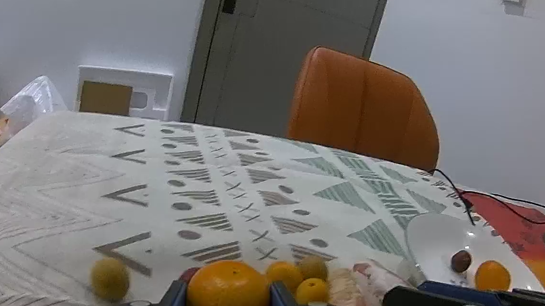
The width across the yellowish-green round fruit works out to 28mm.
Between the orange chair and the whole orange, the lens is nearest to the whole orange.
The camera is separated from the table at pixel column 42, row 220 by 262mm.
